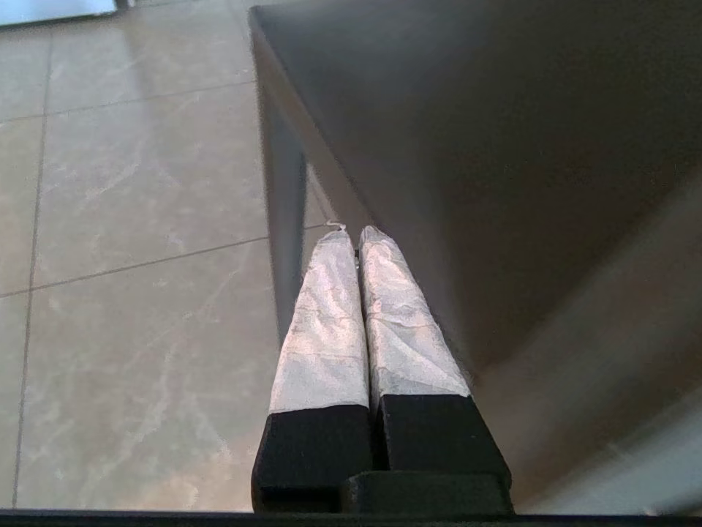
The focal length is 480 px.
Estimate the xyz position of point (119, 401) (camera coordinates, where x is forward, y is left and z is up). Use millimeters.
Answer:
(724, 371, -222)

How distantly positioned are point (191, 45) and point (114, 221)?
0.747 metres

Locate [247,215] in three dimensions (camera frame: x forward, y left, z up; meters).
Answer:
(1.008, 0.223, 0.102)

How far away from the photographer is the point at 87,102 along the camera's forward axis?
1.197 metres

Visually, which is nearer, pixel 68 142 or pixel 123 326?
pixel 123 326

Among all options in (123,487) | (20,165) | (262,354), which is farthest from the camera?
(20,165)

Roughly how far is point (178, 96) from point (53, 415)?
892 millimetres

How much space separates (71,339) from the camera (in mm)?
781

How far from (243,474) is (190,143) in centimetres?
79.7

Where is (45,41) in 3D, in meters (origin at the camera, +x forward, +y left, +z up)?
(1.368, 0.930, 0.678)

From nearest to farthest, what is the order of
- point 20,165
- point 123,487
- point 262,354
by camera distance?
1. point 123,487
2. point 262,354
3. point 20,165

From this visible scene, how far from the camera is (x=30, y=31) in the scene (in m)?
1.395

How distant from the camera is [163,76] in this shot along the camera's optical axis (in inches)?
51.44

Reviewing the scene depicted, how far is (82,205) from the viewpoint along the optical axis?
0.977 meters

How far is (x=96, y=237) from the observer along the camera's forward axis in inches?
36.52

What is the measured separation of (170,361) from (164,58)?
3.295 ft

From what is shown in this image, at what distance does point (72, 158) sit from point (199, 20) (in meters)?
0.733

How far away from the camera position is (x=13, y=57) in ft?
4.257

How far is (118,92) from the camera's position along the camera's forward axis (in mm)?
1238

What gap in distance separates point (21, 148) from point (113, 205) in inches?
12.77

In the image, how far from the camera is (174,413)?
2.372 ft

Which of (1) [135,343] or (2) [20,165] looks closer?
(1) [135,343]

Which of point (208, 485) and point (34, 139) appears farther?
point (34, 139)
